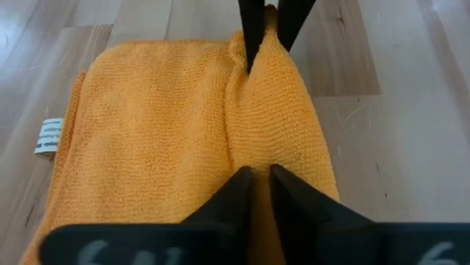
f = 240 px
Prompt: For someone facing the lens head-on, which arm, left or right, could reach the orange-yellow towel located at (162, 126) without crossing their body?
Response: right

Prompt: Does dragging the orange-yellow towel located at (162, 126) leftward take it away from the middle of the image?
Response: yes

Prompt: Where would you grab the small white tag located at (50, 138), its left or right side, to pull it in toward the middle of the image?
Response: right

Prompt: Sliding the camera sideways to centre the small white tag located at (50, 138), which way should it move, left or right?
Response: left

